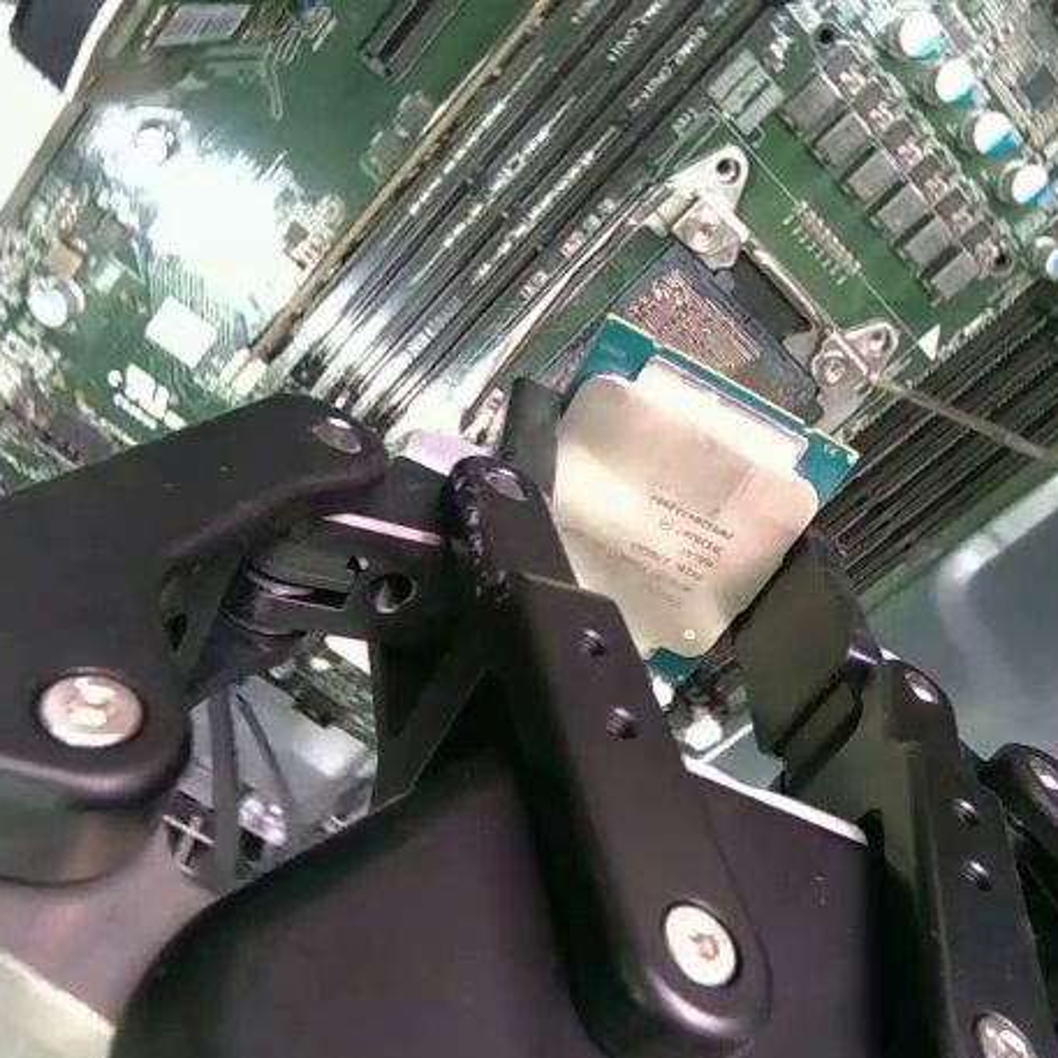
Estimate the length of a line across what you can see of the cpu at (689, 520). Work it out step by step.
Physical span: about 4.0 cm
Edge pixels: (559, 442), (773, 571)
Span in pixels = sqrt((773 - 559)^2 + (571 - 442)^2) = 250 px
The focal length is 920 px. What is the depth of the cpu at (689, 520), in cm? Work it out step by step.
Depth = focal length * physical span / span in pixels = 920 * 4.0 / 250 = 14.7 cm
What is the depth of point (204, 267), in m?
0.212
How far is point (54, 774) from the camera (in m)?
0.055
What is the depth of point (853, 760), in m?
0.110
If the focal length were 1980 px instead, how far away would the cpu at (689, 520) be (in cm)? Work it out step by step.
Depth = focal length * physical span / span in pixels = 1980 * 4.0 / 250 = 31.7 cm
